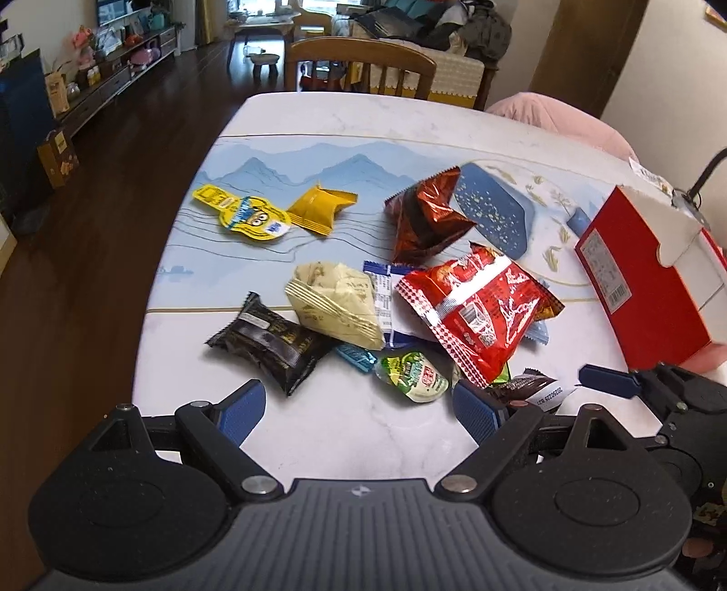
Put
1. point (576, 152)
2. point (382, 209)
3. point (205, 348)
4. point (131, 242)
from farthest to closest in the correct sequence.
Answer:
1. point (131, 242)
2. point (576, 152)
3. point (382, 209)
4. point (205, 348)

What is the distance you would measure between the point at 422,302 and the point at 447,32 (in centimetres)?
221.8

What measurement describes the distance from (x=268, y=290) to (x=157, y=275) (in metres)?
0.105

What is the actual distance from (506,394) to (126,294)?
51.48 inches

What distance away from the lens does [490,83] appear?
5.755ft

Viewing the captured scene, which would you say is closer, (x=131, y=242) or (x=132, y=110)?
(x=131, y=242)

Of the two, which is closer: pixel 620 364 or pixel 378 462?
pixel 378 462

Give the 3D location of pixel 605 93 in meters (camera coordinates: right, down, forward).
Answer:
(1.926, -1.647, 1.761)

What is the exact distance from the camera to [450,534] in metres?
0.046

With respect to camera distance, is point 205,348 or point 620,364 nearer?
point 205,348

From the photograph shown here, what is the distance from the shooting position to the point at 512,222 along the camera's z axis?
0.380m

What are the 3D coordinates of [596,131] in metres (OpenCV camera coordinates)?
(0.687, -0.500, 0.718)

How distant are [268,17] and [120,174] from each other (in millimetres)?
2455

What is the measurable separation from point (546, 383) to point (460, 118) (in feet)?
1.724

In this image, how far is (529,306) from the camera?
23.8 centimetres

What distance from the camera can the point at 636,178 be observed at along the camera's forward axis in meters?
0.623

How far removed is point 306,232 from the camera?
0.317 meters

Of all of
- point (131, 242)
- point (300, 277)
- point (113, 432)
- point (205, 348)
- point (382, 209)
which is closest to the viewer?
point (113, 432)

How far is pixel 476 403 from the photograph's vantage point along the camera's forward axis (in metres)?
0.114

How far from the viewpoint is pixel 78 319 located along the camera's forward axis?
3.176 ft

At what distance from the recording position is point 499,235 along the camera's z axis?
1.179ft

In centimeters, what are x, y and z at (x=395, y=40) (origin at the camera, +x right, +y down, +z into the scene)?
(19.7, -147.1, 148.4)

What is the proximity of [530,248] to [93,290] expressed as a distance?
1.433 meters
